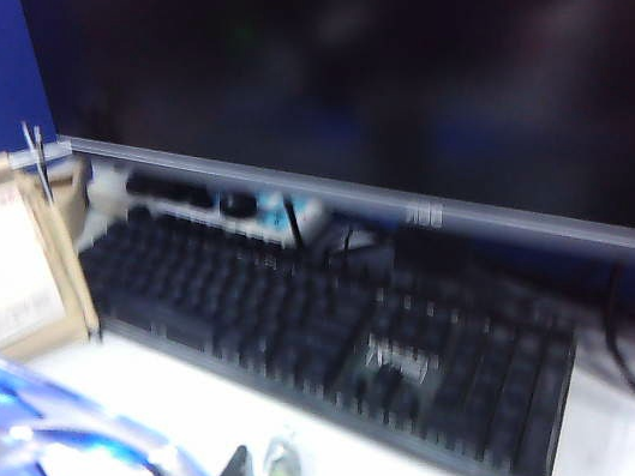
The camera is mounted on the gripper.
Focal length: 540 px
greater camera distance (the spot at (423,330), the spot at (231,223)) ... The spot at (231,223).
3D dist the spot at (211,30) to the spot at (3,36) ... 396 millimeters.
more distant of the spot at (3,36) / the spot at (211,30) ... The spot at (3,36).
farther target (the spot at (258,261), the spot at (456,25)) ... The spot at (258,261).
